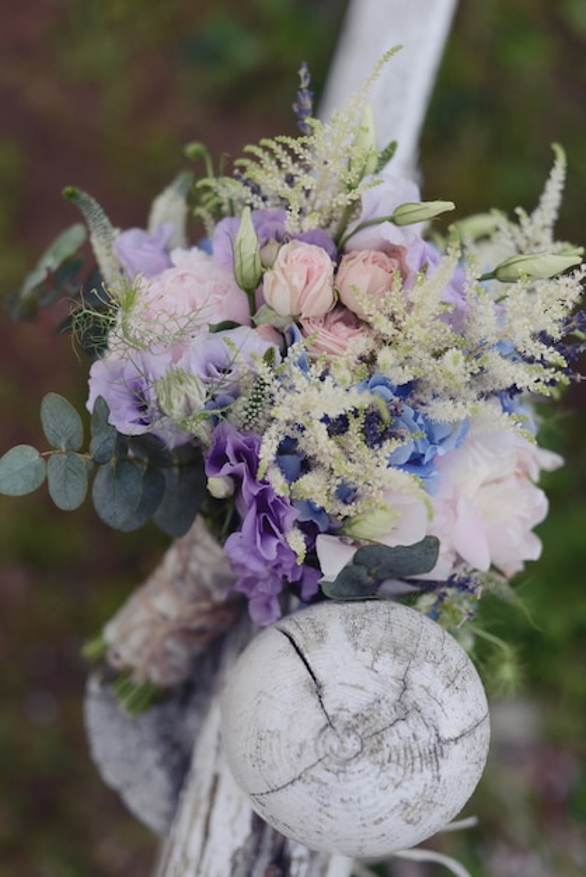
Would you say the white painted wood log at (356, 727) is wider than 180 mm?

No

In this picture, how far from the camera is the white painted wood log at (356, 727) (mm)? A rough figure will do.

747 mm

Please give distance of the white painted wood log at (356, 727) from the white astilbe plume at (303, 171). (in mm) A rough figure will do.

306 mm

